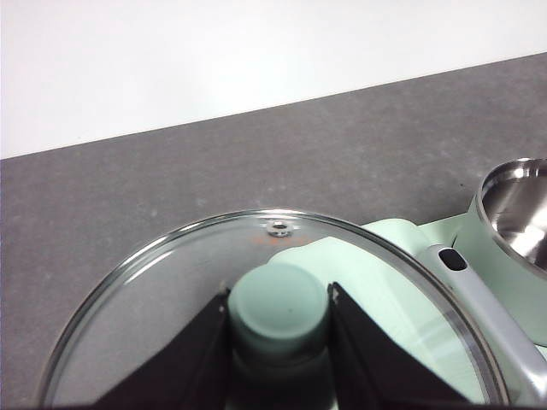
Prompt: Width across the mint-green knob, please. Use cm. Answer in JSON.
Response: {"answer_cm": 2.6}

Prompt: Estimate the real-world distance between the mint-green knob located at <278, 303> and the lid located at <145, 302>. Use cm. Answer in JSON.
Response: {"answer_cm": 7.7}

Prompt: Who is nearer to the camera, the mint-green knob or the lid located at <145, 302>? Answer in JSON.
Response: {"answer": "mint-green knob"}

